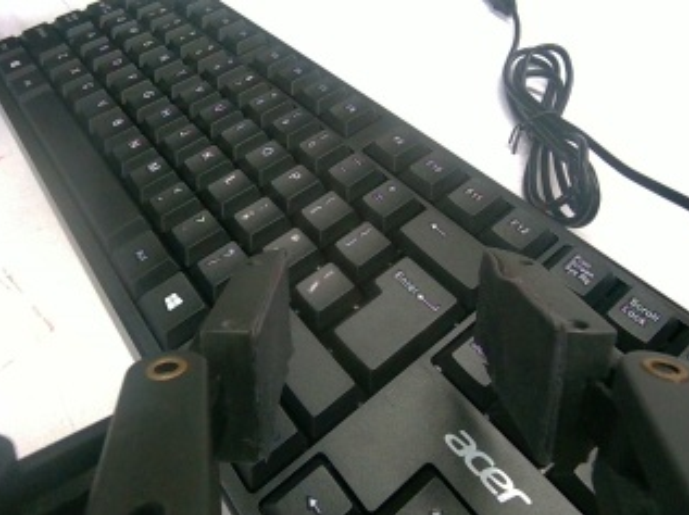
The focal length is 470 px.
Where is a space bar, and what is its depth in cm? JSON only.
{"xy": [107, 207], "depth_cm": 17.2}
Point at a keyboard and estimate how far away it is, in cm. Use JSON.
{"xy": [214, 153], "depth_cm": 18.2}
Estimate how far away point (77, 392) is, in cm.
14.8
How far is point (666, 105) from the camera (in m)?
0.220
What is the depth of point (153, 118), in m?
0.199
